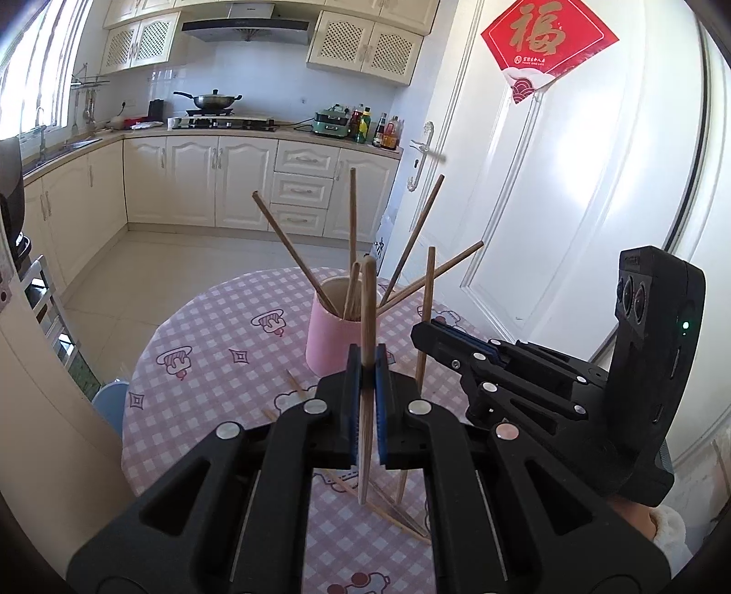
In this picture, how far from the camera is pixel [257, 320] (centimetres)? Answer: 38.6
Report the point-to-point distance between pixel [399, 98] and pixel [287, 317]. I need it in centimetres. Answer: 205.5
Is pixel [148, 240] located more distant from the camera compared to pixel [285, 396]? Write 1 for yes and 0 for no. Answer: 1
